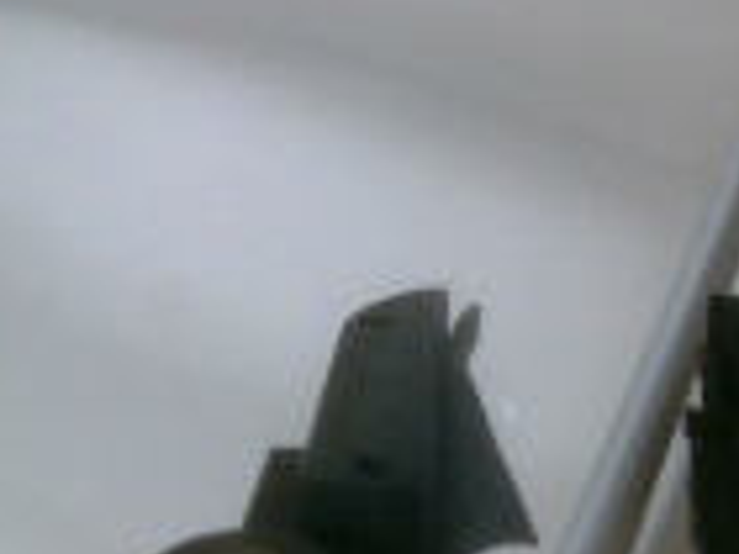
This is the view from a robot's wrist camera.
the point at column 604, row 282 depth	24.5 centimeters.
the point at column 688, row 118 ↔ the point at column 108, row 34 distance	14.8 centimeters.
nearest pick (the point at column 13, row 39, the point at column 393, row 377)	The point at column 393, row 377.
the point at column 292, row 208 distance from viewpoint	26.8 centimeters.
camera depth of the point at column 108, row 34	30.0 centimeters.
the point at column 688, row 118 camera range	24.8 centimeters.
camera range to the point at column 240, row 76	28.8 centimeters.
